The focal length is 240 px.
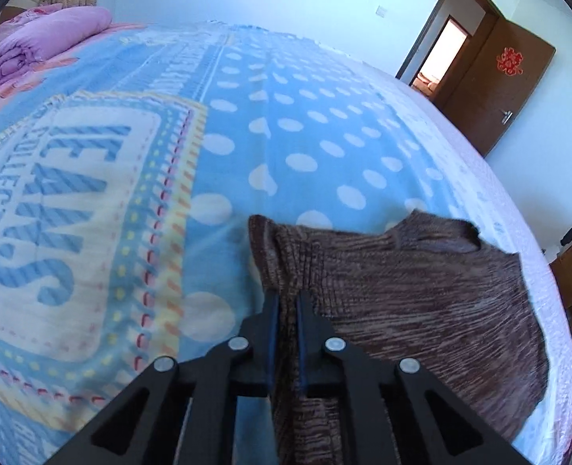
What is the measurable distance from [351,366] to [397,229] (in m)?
0.156

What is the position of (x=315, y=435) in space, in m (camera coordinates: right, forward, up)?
(0.014, 0.084, -0.095)

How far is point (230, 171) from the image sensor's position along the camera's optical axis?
0.182 meters

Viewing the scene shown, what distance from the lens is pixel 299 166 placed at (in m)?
0.217

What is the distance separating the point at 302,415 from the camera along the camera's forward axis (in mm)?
88

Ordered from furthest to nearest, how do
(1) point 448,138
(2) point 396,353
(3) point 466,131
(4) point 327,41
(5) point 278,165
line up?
(3) point 466,131
(4) point 327,41
(1) point 448,138
(5) point 278,165
(2) point 396,353

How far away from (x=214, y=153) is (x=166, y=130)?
54mm

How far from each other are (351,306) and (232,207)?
3.94 inches

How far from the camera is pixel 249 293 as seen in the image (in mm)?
133

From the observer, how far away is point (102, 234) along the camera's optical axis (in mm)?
118

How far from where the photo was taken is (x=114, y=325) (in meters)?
0.095

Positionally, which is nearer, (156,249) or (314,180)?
(156,249)

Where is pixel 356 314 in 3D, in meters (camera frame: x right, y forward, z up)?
(0.041, 0.134, -0.048)

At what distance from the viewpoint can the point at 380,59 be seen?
1.605 meters

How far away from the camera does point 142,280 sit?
114mm

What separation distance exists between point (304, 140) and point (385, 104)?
347 millimetres

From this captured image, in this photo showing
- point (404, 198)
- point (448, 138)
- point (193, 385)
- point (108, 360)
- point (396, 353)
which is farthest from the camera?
point (448, 138)

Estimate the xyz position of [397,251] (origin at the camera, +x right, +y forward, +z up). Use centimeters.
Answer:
(8.9, 17.9, -1.5)

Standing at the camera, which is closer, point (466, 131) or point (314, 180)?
point (314, 180)

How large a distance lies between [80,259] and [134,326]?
55 millimetres

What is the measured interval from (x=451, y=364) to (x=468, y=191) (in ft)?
1.148

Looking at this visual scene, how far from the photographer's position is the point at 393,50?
1.523 meters

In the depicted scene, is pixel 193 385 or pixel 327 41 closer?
pixel 193 385
